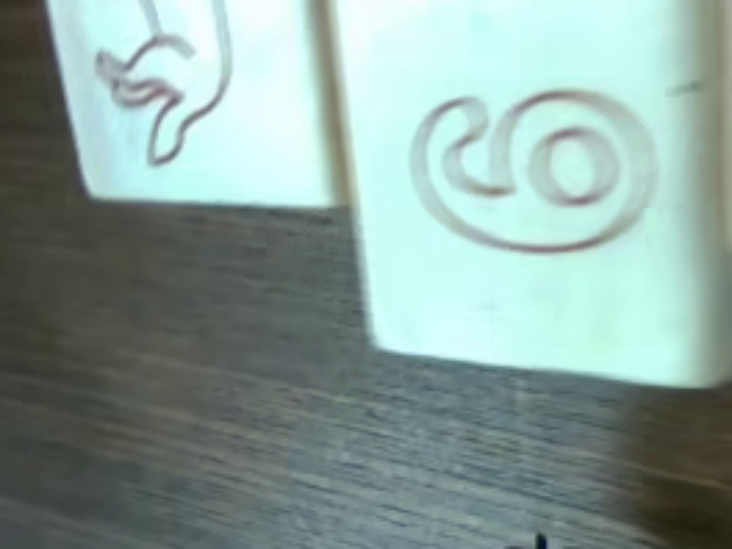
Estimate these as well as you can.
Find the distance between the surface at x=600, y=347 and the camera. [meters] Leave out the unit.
0.063

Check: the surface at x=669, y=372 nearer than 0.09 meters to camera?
Yes

